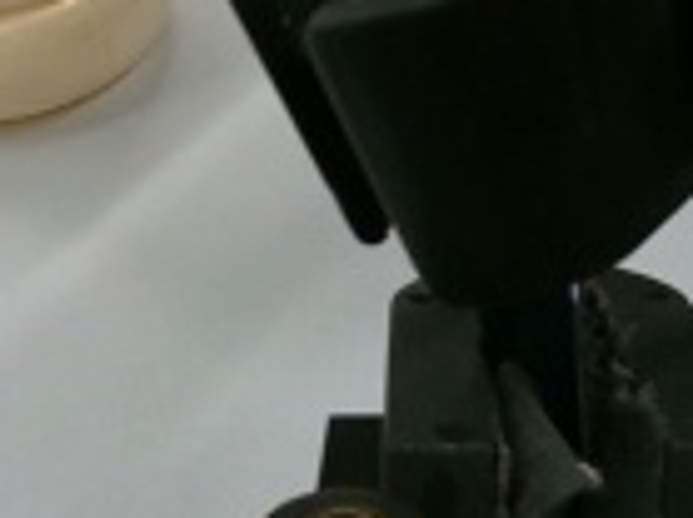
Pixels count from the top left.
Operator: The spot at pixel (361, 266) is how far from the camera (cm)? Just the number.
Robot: 25.2
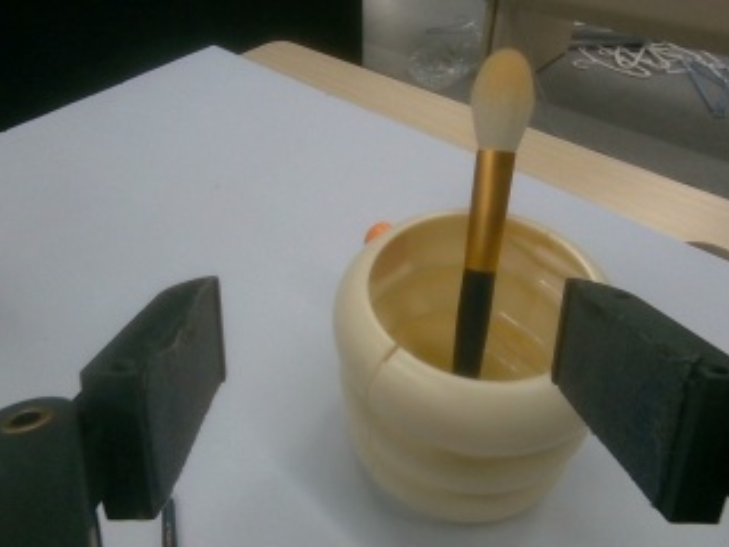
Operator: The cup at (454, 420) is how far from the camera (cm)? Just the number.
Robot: 15.2
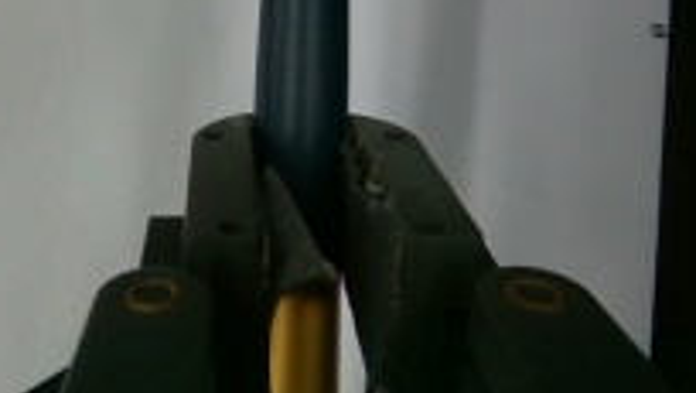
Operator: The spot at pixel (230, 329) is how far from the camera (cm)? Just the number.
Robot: 7.2
